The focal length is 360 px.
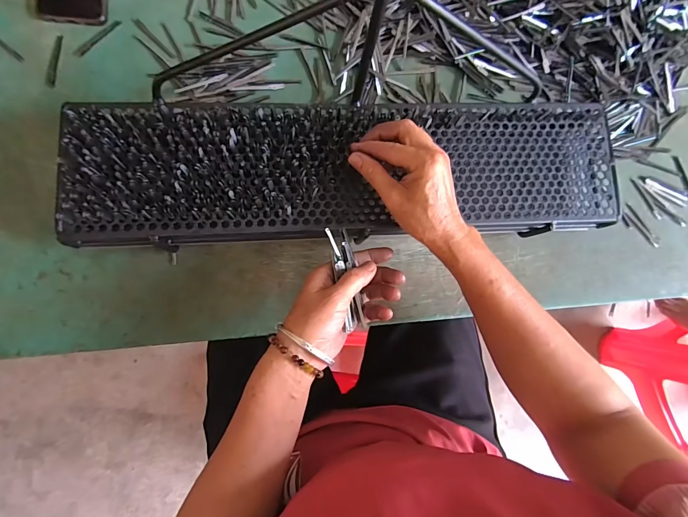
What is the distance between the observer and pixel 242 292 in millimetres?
424

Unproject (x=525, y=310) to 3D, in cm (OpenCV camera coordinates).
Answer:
(16.4, 4.7, 32.5)

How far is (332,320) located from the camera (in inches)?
12.25

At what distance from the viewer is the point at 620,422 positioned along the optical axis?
28.8 cm

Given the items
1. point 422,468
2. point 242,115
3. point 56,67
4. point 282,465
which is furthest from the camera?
point 56,67

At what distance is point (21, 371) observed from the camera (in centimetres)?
94.3

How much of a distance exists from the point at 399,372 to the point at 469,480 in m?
0.218

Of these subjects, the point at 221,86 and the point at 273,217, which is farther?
the point at 221,86

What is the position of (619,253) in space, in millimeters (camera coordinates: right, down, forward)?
(377, -7, 492)

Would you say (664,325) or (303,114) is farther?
(664,325)

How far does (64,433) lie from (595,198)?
127.4cm

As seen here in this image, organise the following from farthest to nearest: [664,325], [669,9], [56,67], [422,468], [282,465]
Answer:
[664,325]
[669,9]
[56,67]
[282,465]
[422,468]

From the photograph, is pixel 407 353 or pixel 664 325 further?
pixel 664 325

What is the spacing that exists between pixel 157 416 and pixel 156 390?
0.067 m

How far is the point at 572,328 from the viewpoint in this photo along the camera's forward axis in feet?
3.773

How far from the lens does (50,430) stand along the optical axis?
93.8 centimetres

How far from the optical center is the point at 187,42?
45.0 cm

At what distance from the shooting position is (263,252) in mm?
434

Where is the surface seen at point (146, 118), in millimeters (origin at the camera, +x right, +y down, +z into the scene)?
(-197, -140, 358)

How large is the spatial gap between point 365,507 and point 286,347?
0.128m

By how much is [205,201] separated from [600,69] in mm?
555

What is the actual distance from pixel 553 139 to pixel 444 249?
0.729ft

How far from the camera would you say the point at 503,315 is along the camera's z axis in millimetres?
328
